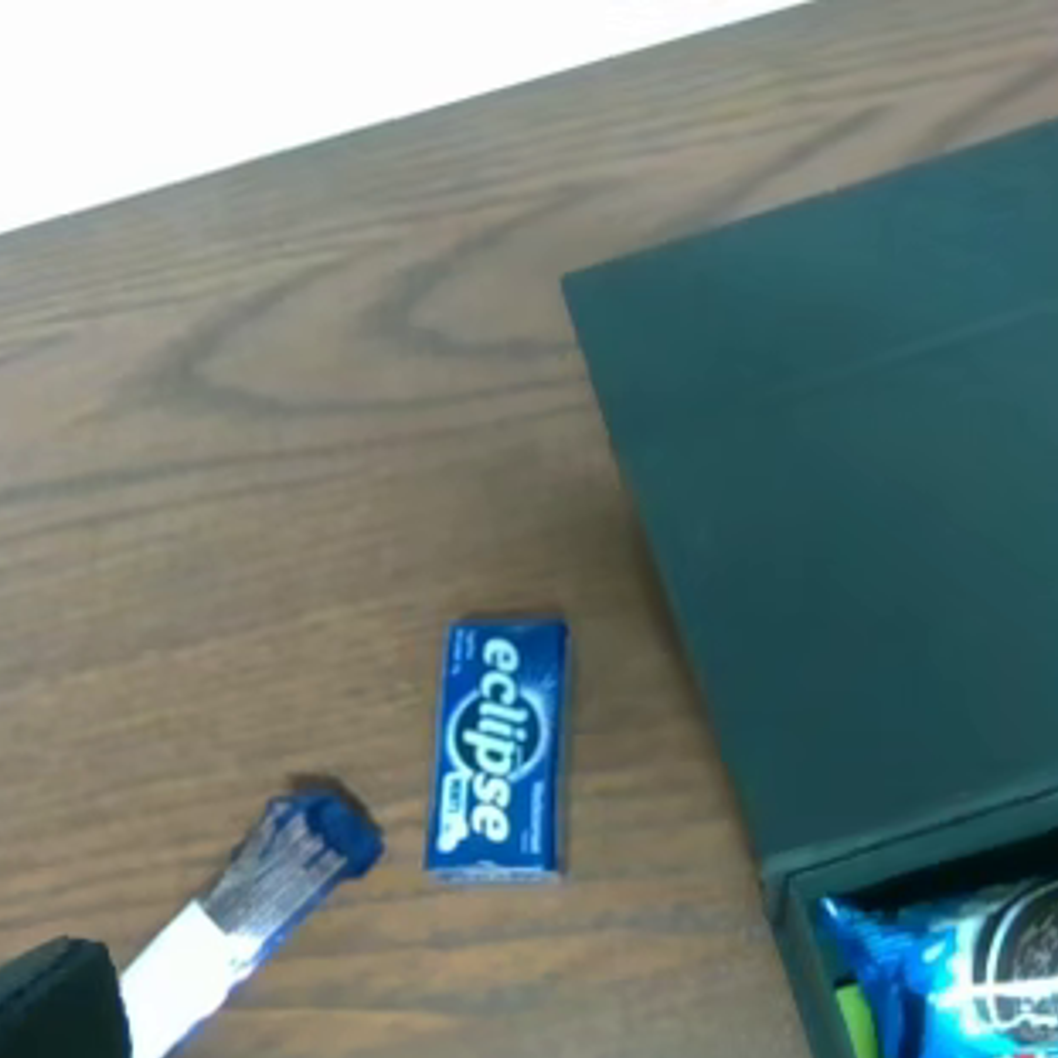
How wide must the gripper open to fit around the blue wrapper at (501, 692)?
The width across the blue wrapper at (501, 692) works out to 3.7 cm.
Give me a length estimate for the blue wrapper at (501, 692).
Tip to tip, the blue wrapper at (501, 692) measures about 7.8 cm.
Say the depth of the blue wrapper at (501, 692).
The range from the camera to the blue wrapper at (501, 692) is 33.4 cm.
